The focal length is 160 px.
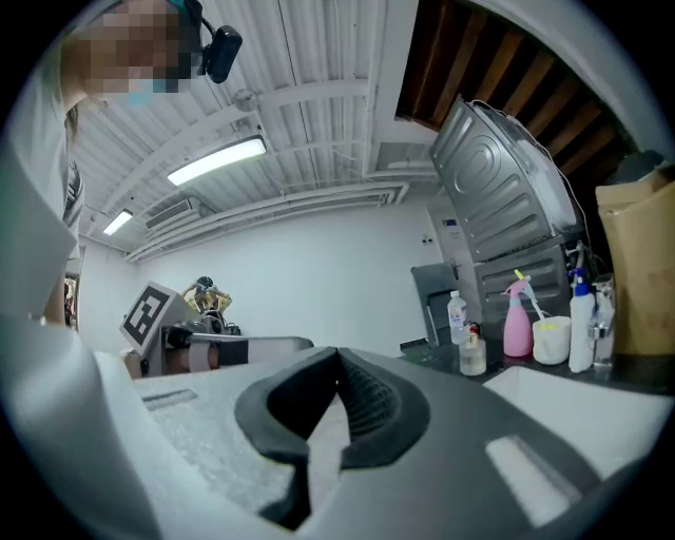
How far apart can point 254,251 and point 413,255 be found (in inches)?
97.92

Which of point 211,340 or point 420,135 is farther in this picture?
point 420,135

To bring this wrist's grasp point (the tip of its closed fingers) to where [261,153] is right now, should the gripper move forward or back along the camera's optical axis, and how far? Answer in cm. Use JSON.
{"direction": "forward", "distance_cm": 115.7}

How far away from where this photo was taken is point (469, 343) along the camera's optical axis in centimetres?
31.0

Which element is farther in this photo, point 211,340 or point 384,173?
point 384,173

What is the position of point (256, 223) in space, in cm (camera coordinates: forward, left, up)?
(239.0, 134.0, 76.3)

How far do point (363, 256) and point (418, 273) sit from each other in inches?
31.98

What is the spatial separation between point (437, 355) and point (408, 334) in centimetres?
180.3

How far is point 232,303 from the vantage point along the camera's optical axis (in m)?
2.181

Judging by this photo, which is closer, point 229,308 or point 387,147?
point 387,147

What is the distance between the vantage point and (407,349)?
6.326 feet

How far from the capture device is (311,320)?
6.938 ft

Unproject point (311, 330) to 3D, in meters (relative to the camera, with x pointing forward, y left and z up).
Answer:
(2.083, 0.369, -0.837)

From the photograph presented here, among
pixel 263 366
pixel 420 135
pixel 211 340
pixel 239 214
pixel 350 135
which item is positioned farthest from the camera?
pixel 239 214

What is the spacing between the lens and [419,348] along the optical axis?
185.5 centimetres

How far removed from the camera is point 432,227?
2385 mm

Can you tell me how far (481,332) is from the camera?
3.166 feet

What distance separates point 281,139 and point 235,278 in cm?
206.3

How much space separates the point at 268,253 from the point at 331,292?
115.6 cm

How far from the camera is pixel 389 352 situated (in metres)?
1.990

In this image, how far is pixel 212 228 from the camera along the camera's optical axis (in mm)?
2173

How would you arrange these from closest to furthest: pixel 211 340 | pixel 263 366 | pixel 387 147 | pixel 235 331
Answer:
pixel 263 366 → pixel 211 340 → pixel 387 147 → pixel 235 331

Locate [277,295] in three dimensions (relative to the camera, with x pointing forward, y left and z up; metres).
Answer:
(2.199, 0.876, -0.380)

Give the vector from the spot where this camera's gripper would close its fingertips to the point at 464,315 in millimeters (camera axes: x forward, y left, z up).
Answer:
(382, -474, -119)

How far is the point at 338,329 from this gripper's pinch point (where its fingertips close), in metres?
2.114

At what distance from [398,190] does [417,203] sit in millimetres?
524

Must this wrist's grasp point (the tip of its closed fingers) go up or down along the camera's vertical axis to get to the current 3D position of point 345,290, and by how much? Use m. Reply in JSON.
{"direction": "down", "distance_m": 0.240}
